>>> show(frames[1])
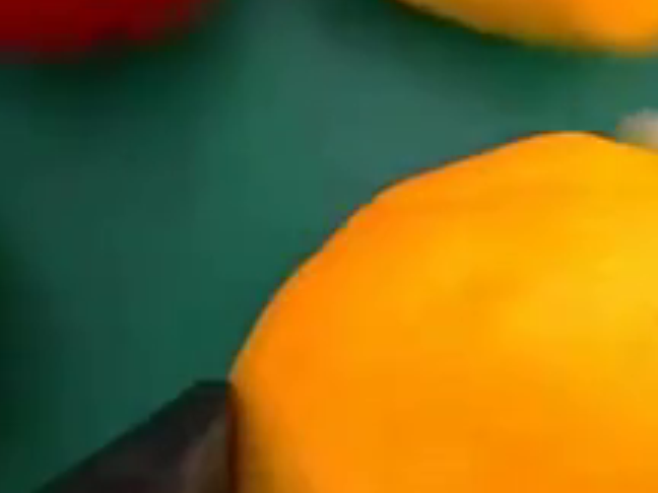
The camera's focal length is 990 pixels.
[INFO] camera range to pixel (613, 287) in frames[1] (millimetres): 86
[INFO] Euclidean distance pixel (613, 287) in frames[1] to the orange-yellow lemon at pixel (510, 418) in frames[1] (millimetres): 15
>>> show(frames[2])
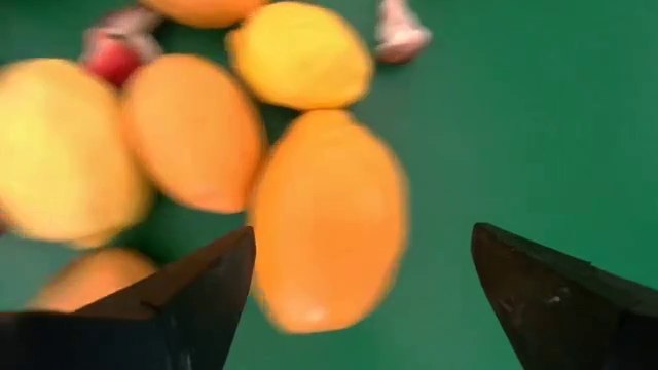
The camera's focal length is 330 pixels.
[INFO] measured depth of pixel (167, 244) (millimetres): 215
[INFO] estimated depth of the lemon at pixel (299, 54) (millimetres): 167
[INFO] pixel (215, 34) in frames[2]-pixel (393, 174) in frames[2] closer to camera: pixel (393, 174) in frames[2]
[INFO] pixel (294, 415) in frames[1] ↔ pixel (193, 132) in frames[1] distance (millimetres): 85
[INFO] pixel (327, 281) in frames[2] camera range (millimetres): 155
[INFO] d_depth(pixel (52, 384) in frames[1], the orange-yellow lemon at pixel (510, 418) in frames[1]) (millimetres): 77
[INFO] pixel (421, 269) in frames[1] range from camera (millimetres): 90
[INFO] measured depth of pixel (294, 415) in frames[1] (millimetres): 88
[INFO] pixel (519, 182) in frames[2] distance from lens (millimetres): 225
